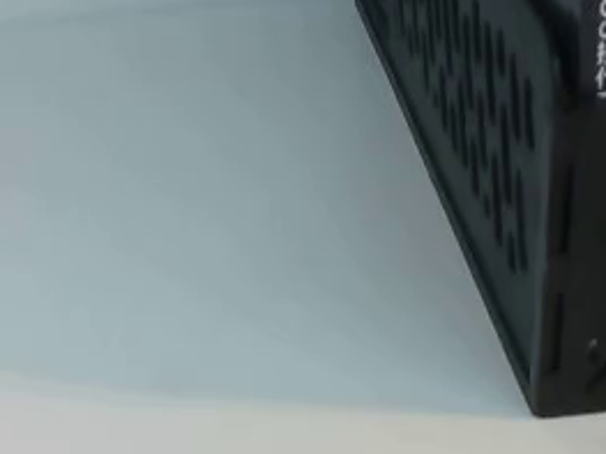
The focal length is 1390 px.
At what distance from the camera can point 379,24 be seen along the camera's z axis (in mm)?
553

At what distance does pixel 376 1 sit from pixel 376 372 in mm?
207

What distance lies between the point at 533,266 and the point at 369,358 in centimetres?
5.7

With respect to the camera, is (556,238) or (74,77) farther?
(74,77)

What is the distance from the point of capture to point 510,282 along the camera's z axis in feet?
1.289

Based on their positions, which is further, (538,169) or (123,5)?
(123,5)

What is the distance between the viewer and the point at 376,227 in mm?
453

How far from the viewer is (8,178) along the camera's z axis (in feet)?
1.627

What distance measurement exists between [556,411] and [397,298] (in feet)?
0.212

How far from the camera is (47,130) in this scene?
523 mm

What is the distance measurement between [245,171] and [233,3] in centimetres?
14.0

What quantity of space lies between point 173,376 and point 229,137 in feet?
0.452

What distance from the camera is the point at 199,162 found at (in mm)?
496

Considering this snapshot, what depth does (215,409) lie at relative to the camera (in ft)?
1.248

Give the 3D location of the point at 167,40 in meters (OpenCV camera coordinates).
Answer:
(-0.055, -0.076, 0.576)

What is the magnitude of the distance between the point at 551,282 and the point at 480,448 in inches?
1.83

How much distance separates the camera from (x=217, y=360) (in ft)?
1.310

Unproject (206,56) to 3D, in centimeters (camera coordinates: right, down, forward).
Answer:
(-3.9, -6.8, 56.2)

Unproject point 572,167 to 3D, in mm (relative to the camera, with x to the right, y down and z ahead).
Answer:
(65, -14, 342)

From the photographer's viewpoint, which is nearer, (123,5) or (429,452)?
(429,452)

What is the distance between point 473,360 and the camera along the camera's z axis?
1.281 feet
